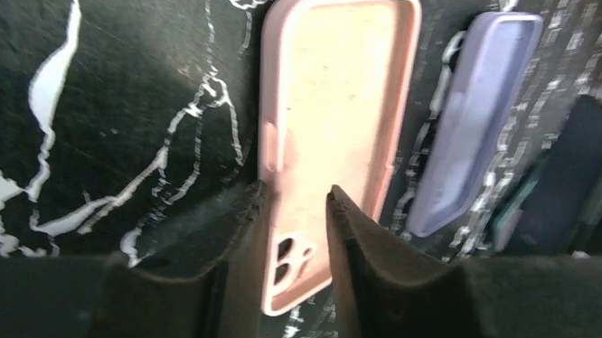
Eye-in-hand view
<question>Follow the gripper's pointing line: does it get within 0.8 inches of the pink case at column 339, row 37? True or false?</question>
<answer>false</answer>
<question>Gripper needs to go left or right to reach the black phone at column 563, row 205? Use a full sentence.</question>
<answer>Relative to my fingers, the black phone at column 563, row 205 is on my right.</answer>
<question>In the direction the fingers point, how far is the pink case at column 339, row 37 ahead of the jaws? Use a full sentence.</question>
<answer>In the pointing direction, the distance still to close between the jaws and the pink case at column 339, row 37 is 4.4 centimeters.</answer>
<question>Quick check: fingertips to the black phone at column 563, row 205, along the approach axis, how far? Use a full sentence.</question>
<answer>Only counting the approach direction, the black phone at column 563, row 205 is forward of the fingertip plane by 0.7 centimeters.</answer>
